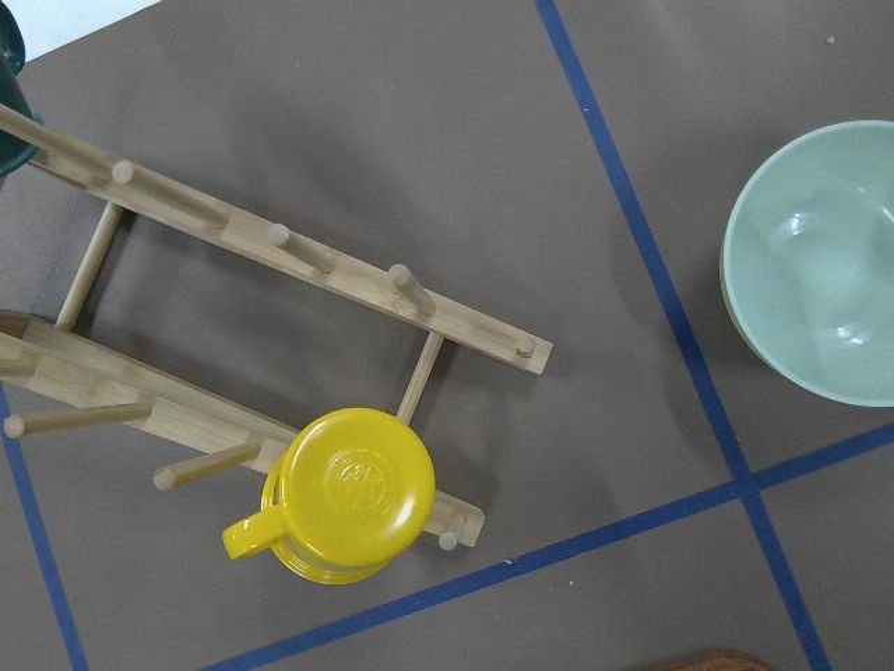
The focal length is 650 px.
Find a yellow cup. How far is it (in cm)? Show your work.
Location: (349, 492)
Edge pixels: (278, 460), (399, 552)
Apparent size = sqrt((399 - 278)**2 + (552 - 460)**2) = 152 px
Real size ~ 6.3 cm
Distance = focal length * real size / apparent size = 650 * 6.3 / 152 = 26.9 cm
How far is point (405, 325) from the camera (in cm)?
37.9
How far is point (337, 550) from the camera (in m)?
0.261
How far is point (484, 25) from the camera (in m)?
0.385
